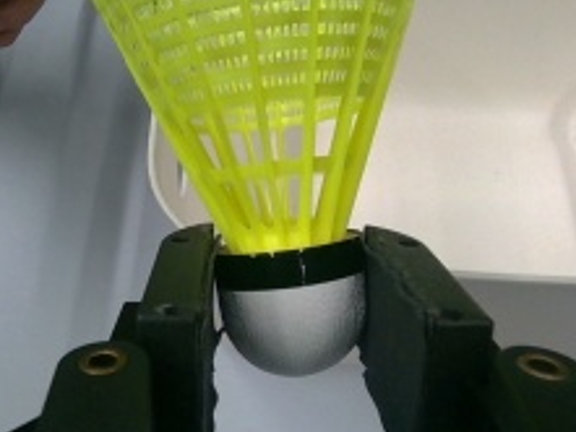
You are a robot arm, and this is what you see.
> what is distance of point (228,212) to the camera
Approx. 8.9 cm
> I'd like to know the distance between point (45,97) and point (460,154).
Approx. 26.8 cm
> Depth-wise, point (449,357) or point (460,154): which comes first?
Point (449,357)
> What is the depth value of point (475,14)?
Approx. 32.3 cm
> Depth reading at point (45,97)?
Approx. 36.4 cm
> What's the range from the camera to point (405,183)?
Approx. 34.6 cm
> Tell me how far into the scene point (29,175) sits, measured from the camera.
Approx. 33.6 cm
